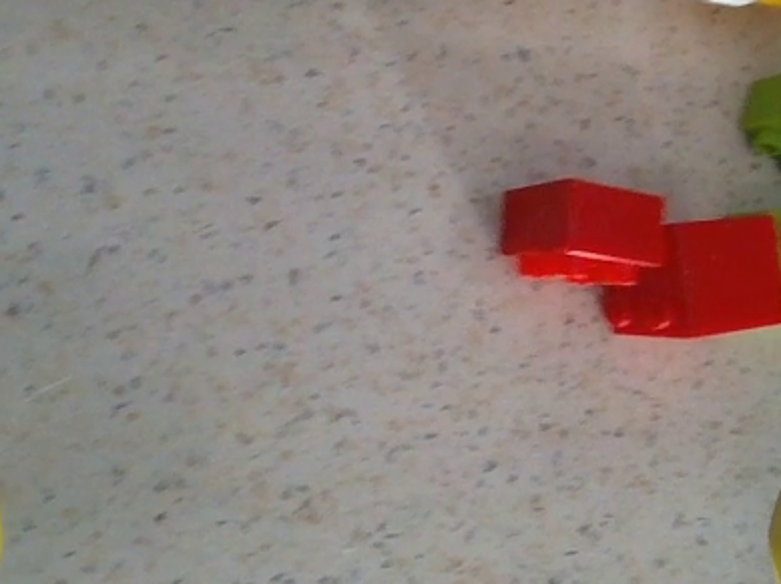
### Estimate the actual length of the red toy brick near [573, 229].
4.3 cm.

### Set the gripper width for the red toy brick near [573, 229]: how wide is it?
2.6 cm.

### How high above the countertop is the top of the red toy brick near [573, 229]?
3.1 cm.

